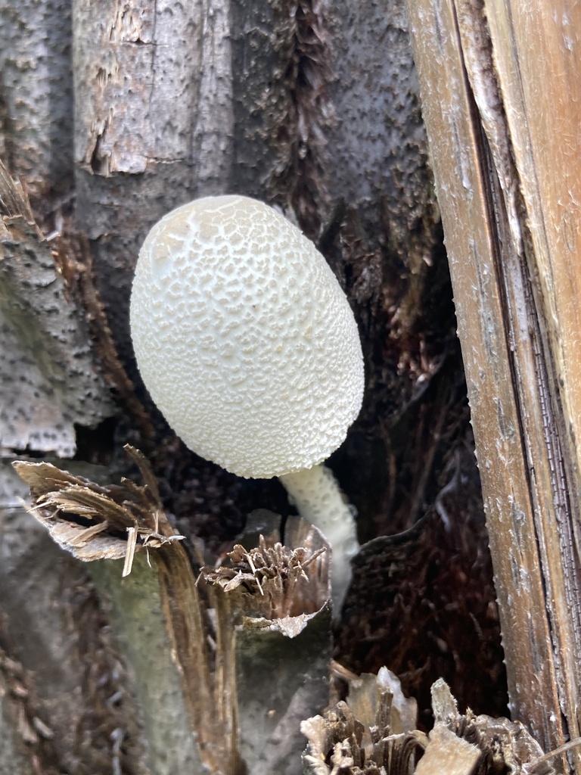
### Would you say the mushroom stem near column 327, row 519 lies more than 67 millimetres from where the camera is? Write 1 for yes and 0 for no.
1

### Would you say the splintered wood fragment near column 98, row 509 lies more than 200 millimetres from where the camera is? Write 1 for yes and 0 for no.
0

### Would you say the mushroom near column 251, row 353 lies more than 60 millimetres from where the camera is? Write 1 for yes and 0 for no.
1

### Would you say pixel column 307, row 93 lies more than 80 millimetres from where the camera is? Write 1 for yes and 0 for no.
1

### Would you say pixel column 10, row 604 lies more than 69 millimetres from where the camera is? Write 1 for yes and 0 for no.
1

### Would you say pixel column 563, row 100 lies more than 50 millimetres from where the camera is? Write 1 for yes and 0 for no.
1

